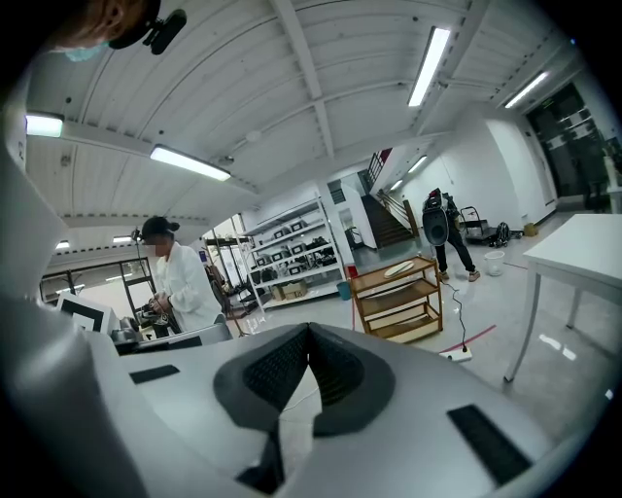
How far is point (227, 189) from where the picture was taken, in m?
~2.802 meters.
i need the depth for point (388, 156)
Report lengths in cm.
~397.9 centimeters.
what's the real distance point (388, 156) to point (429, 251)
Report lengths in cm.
~341.3 centimeters.
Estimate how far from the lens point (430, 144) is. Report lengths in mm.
~3009 millimeters.
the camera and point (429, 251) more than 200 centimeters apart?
Yes.
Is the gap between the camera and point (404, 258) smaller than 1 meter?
No.
